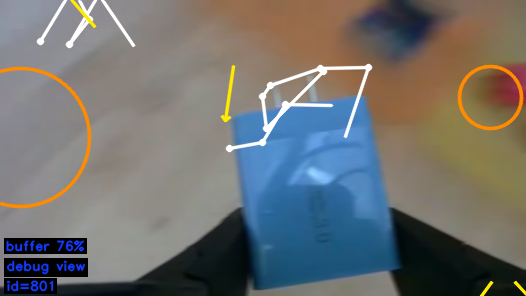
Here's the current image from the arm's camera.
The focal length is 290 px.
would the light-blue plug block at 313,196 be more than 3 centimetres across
Yes

